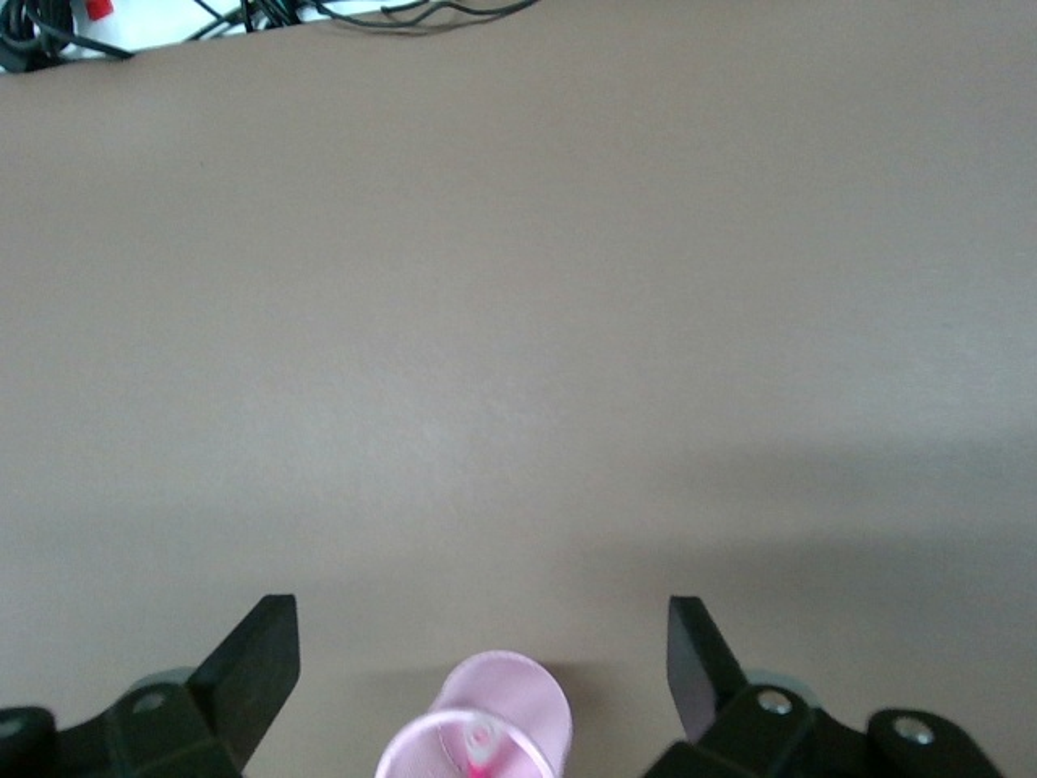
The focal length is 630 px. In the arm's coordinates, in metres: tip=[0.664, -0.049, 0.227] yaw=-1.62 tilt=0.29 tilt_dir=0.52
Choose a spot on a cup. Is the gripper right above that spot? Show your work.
Cup: at (516, 701)
Going straight down, the gripper lands at: (567, 552)
Error right in the picture ≈ -0.025 m
Error up in the picture ≈ -0.071 m
Picture right, in the arm's axes = (cos(yaw), sin(yaw)) = (cos(-1.62), sin(-1.62)) = (-0.049, -0.999)
Picture up, in the arm's axes = (-sin(yaw), cos(yaw)) = (0.999, -0.049)
Move = error right * picture right + error up * picture up = -0.025 * (-0.049, -0.999) + (-0.071) * (0.999, -0.049) = (-0.070, 0.028) m
New position = tip + move = (0.664, -0.049) + (-0.070, 0.028) = (0.594, -0.021) m
Distance to move = sqrt((-0.070)^2 + 0.028^2) = 0.075 m
Lined up (within 0.02 m)? 0.075 >= 0.02, so no
